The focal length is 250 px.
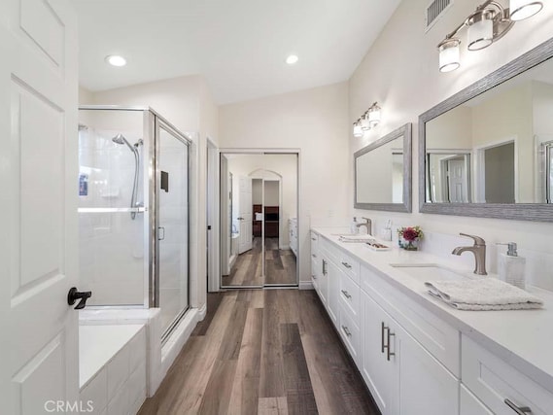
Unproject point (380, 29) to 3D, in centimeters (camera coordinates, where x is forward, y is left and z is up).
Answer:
(255, -107, 183)

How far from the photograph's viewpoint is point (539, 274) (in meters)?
1.05

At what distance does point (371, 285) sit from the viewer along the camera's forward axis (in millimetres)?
1528

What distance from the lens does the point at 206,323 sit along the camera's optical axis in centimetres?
270

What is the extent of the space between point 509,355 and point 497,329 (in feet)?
0.37

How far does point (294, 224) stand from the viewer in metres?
4.29

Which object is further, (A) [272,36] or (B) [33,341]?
(A) [272,36]

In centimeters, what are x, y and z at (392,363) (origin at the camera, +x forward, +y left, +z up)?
(128, -60, -80)

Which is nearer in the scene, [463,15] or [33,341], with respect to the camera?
[33,341]

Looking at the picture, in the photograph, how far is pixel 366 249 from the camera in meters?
2.02

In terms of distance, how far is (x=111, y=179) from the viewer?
263 cm

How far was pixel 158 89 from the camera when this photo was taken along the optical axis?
265cm

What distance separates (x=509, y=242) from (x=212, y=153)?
3.18 m

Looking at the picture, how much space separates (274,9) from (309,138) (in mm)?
1842

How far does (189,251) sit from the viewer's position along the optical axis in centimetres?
271

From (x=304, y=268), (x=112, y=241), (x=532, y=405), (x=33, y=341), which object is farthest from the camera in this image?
(x=304, y=268)

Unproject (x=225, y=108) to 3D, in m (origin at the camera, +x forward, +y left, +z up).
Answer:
(3.63, 0.72, 1.42)

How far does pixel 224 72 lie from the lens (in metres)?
2.76

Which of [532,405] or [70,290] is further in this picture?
[70,290]

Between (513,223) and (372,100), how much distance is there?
6.90 ft

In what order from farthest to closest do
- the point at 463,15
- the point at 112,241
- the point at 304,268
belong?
the point at 304,268, the point at 112,241, the point at 463,15

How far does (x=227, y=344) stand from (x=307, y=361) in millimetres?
737

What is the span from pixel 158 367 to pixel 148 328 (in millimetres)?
310
